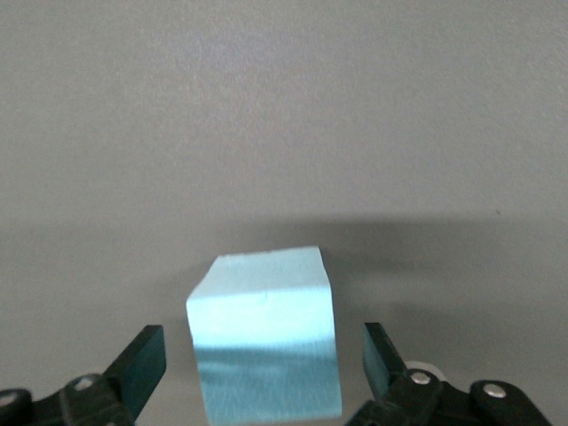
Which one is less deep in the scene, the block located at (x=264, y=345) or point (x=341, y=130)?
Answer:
the block located at (x=264, y=345)
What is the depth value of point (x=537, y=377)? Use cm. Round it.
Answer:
20 centimeters
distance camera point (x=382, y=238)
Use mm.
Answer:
190 millimeters
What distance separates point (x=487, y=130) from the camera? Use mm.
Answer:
180 millimeters
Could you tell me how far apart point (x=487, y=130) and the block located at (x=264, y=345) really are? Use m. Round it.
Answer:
0.16 meters
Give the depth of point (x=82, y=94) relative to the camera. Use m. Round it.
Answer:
0.19 meters
